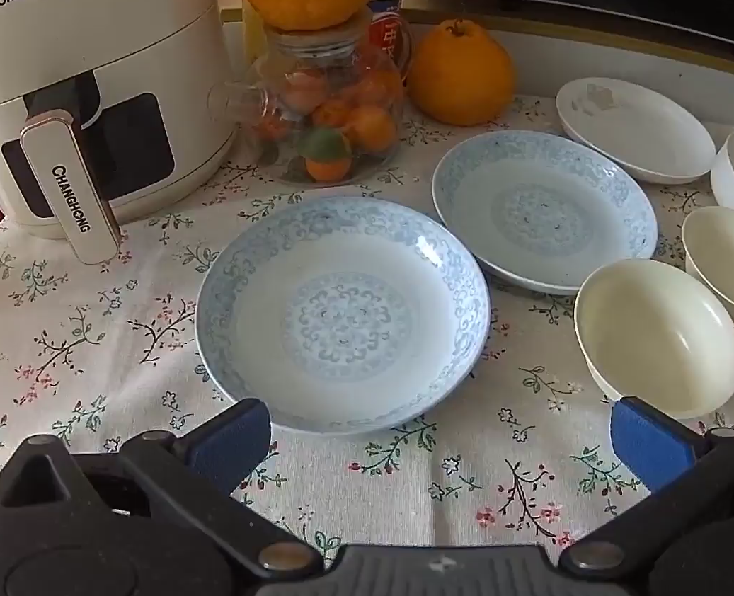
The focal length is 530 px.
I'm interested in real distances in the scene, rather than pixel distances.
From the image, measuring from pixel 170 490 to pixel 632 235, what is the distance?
0.383 meters

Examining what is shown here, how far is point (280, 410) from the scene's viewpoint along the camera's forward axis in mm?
290

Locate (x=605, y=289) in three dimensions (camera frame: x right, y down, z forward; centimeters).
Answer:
(14.9, -0.4, 30.8)

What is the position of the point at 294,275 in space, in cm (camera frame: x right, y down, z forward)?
(-4.9, -1.5, 35.4)

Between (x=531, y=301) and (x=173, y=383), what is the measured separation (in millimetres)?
235

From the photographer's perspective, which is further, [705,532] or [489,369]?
[489,369]

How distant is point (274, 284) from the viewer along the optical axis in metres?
0.349

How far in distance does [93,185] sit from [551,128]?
1.346 ft

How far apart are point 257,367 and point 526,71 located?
0.423 meters

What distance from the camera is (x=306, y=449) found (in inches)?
11.16

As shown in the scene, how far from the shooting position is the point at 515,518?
255mm

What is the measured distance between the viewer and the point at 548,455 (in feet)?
0.904

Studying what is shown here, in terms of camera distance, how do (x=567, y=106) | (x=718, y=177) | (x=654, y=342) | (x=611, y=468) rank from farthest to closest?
(x=567, y=106) → (x=718, y=177) → (x=654, y=342) → (x=611, y=468)

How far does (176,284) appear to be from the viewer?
355 millimetres

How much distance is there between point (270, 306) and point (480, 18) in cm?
37.1

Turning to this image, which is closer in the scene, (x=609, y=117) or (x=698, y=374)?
(x=698, y=374)

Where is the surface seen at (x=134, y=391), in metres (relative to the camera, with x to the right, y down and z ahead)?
(-0.146, 0.058, 0.302)

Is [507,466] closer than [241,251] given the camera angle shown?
Yes

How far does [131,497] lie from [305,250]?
28.8 centimetres

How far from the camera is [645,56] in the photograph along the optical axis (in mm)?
480

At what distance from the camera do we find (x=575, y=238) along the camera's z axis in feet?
1.231

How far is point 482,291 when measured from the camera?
1.019 feet

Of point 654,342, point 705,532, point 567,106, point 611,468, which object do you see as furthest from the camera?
point 567,106
